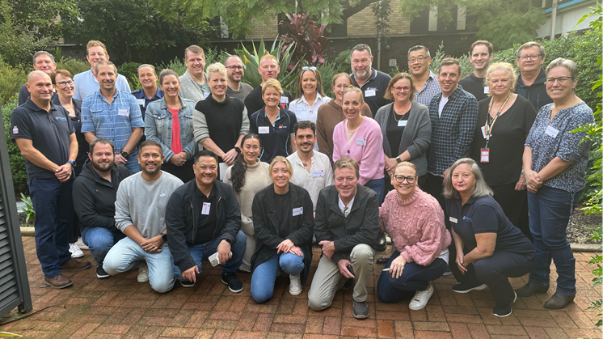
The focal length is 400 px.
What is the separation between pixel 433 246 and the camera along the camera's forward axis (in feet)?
12.0

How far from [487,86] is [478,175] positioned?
1.66 metres

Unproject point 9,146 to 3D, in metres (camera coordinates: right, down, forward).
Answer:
(-5.17, -0.41, 7.12)

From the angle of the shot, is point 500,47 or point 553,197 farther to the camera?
point 500,47

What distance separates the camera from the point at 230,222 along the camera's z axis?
430 cm

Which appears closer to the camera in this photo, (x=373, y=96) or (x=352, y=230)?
(x=352, y=230)

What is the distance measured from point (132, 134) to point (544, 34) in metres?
17.9

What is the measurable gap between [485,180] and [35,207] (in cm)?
472

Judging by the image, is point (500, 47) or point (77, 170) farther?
point (500, 47)

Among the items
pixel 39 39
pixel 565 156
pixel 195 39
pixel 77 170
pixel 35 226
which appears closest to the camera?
pixel 565 156

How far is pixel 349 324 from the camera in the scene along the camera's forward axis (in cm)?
351

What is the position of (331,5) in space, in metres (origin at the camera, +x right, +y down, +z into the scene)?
(1.06, -5.74, 14.09)

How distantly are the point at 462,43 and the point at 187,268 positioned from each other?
65.5 feet

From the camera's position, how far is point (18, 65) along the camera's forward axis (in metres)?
13.3

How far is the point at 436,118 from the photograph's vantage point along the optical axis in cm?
454

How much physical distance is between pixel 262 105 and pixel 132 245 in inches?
95.5

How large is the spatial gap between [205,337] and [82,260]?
8.23 feet

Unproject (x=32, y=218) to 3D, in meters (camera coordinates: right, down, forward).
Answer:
(-4.11, 0.74, 6.15)

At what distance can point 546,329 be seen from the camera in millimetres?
3393

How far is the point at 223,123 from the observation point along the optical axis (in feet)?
16.3

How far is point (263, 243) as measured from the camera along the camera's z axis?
4191 millimetres

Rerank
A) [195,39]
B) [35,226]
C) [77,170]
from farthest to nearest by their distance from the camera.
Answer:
[195,39]
[77,170]
[35,226]

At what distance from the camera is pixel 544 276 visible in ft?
12.9
